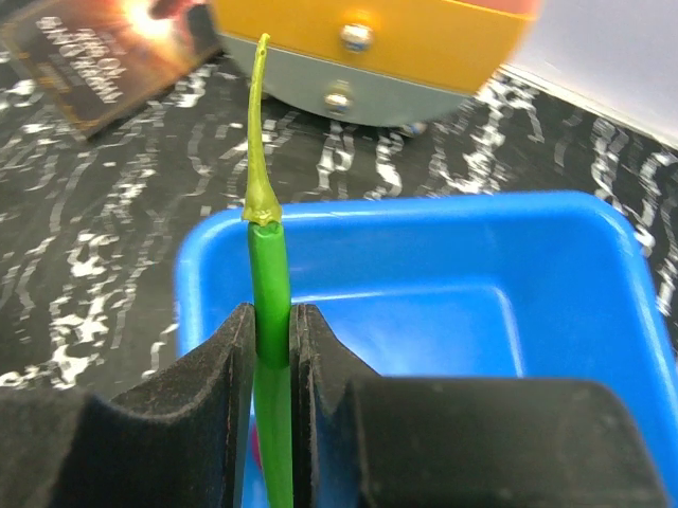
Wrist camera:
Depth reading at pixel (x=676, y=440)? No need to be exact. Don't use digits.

Twenty-nine centimetres.

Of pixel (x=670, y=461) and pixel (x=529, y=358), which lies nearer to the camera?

Pixel (x=670, y=461).

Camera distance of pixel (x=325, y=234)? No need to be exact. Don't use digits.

Thirty-one centimetres.

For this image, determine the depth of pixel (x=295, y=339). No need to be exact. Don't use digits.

Eleven centimetres.

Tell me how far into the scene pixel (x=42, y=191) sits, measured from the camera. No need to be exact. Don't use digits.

Thirty-nine centimetres.

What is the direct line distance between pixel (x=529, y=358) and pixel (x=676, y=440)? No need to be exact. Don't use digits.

Thirteen centimetres.

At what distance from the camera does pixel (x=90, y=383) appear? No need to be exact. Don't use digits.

Thirty-five centimetres.

